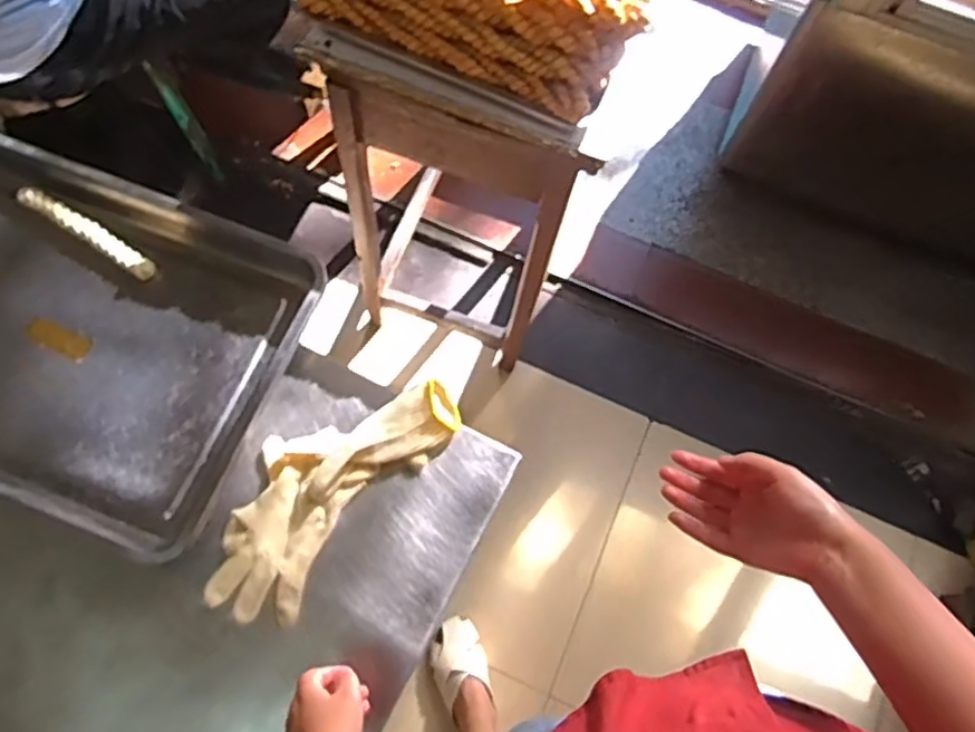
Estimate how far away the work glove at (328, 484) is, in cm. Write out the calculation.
Opposite edges: (437, 379), (232, 615)
Actual size ~ 33.3 cm
Size in pixels = sqrt((437 - 232)**2 + (615 - 379)**2) = 313 px
Focal length ~ 730 px
Depth = focal length * actual size / size in pixels = 730 * 33.3 / 313 = 77.7 cm
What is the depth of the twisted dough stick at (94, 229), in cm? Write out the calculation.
Opposite edges: (20, 188), (155, 275)
Actual size ~ 18.3 cm
Size in pixels = sqrt((155 - 20)**2 + (275 - 188)**2) = 161 px
Depth = focal length * actual size / size in pixels = 730 * 18.3 / 161 = 83.0 cm
